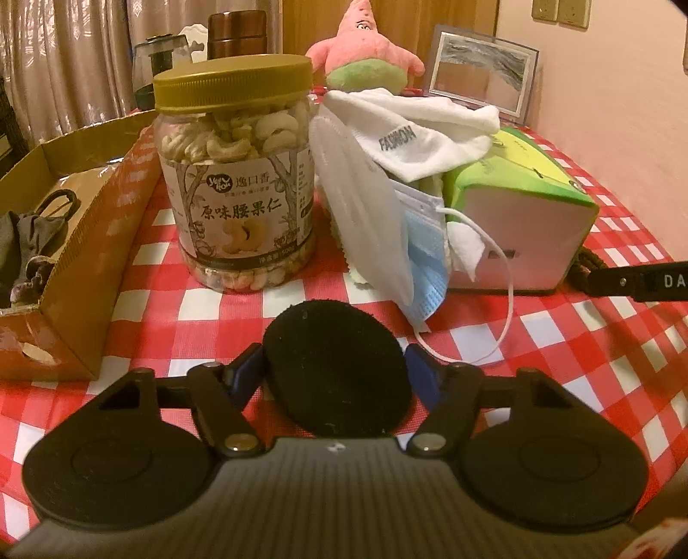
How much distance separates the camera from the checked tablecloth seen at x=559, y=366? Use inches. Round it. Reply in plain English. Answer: Seen from the camera, the checked tablecloth seen at x=559, y=366 lies at a depth of 6 in.
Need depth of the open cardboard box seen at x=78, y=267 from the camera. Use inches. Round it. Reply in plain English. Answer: Looking through the camera, the open cardboard box seen at x=78, y=267 is about 5 in away.
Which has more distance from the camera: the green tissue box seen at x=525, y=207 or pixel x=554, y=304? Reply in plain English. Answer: Looking at pixel x=554, y=304 and the green tissue box seen at x=525, y=207, the one further back is pixel x=554, y=304.
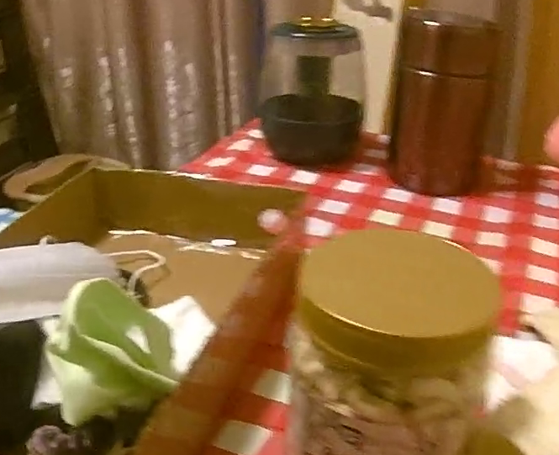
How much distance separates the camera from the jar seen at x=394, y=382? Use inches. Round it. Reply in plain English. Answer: Seen from the camera, the jar seen at x=394, y=382 lies at a depth of 10 in.
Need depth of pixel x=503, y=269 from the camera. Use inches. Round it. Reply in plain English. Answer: Looking through the camera, pixel x=503, y=269 is about 21 in away.
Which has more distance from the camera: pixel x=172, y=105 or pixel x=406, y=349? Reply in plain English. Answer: Looking at pixel x=406, y=349 and pixel x=172, y=105, the one further back is pixel x=172, y=105.
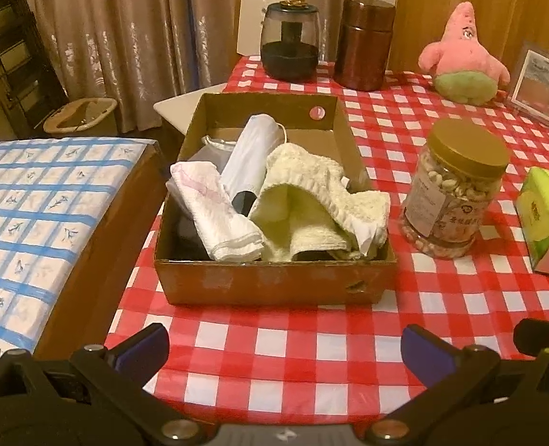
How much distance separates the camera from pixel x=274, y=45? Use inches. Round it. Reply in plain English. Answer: Seen from the camera, pixel x=274, y=45 lies at a depth of 27 in.
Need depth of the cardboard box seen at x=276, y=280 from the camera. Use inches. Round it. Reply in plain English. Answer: Looking through the camera, the cardboard box seen at x=276, y=280 is about 12 in away.
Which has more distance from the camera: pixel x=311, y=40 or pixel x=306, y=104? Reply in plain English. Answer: Looking at pixel x=306, y=104 and pixel x=311, y=40, the one further back is pixel x=311, y=40.
